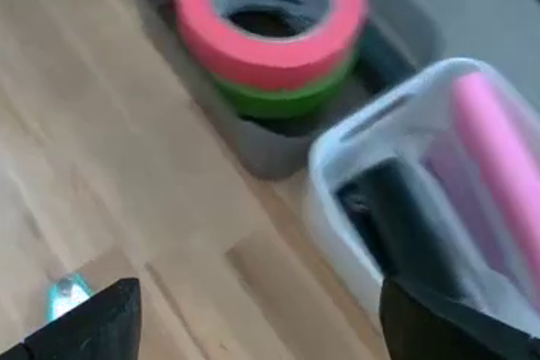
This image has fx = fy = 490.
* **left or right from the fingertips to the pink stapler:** Right
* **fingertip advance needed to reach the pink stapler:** 169 mm
